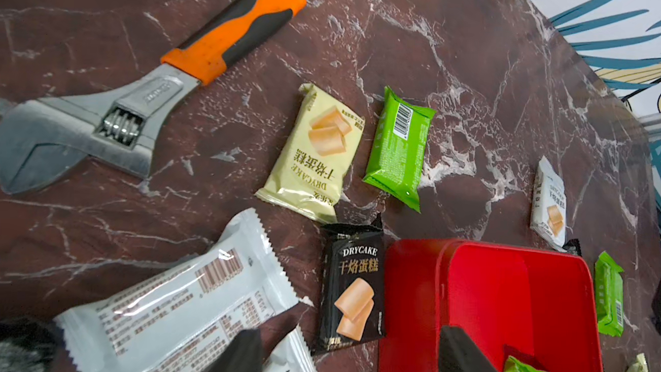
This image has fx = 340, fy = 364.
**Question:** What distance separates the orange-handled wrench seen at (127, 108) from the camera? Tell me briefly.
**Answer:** 165 millimeters, roughly.

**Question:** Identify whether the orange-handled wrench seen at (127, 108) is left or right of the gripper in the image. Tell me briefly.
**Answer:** Looks like left.

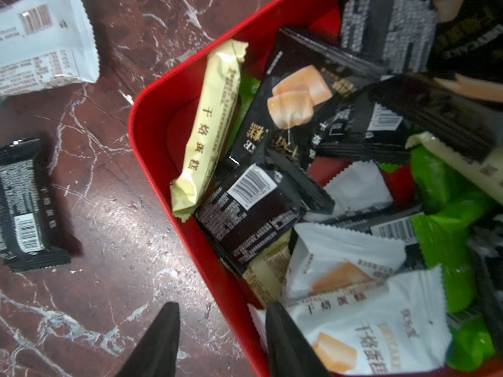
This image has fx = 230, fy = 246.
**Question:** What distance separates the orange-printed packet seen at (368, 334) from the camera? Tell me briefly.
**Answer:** 105 millimeters, roughly.

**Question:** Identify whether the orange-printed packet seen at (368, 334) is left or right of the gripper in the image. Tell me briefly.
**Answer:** Looks like right.

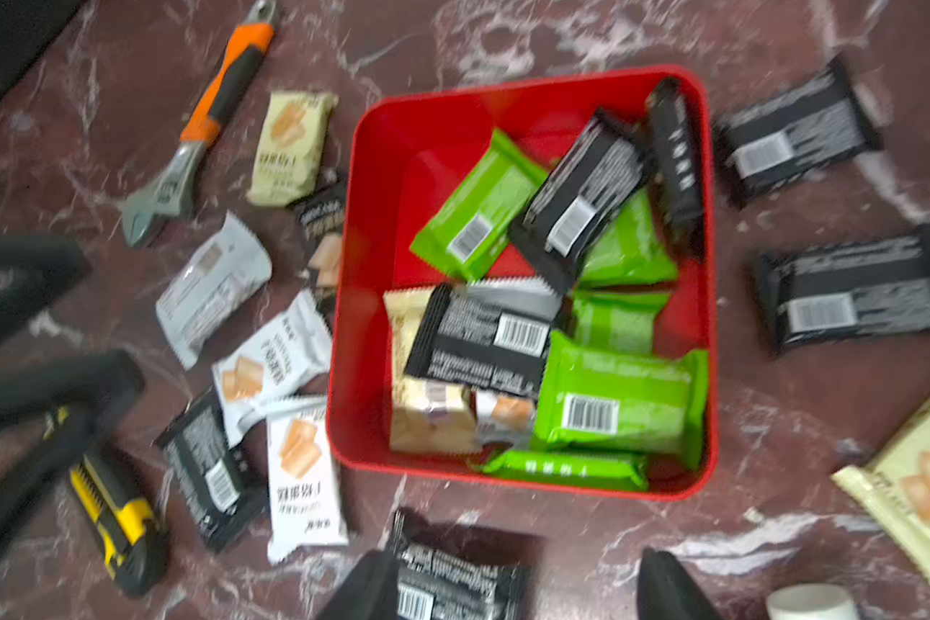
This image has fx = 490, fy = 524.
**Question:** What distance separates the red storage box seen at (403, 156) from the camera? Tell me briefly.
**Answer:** 315 millimeters, roughly.

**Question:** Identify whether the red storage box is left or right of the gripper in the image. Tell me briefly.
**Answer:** Looks like left.

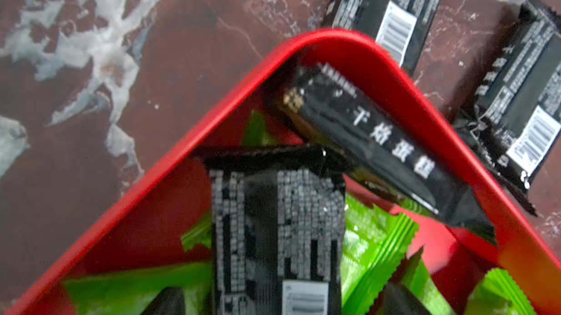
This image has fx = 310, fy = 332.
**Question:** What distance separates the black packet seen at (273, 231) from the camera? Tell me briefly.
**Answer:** 95 millimeters, roughly.

